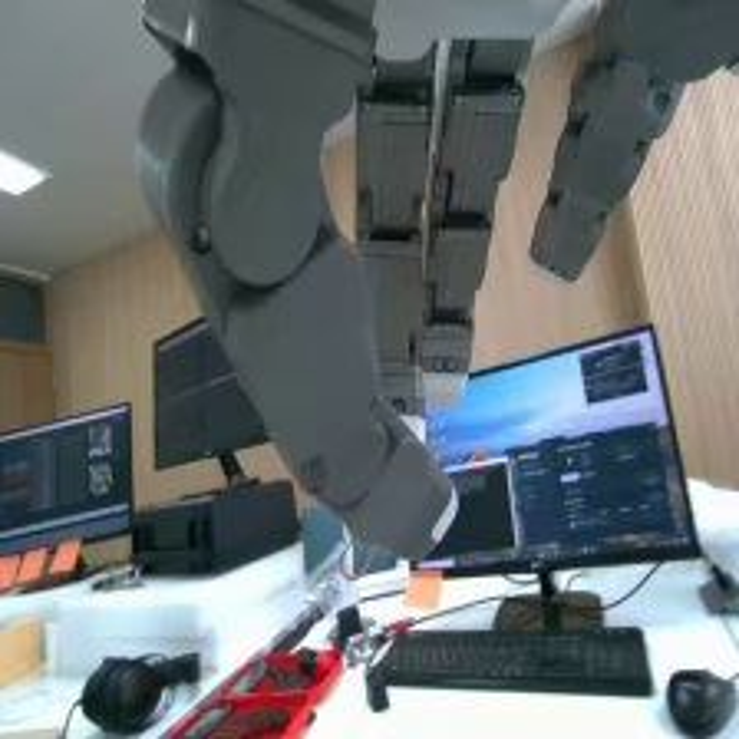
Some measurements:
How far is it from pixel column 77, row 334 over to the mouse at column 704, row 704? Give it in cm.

About 423 cm apart.

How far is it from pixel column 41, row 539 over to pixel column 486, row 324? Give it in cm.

About 211 cm apart.

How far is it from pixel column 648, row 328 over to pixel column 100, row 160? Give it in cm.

About 308 cm apart.

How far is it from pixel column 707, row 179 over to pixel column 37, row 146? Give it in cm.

About 357 cm apart.

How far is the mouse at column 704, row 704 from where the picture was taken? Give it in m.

0.53 m, roughly.

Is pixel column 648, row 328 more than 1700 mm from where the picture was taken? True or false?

False

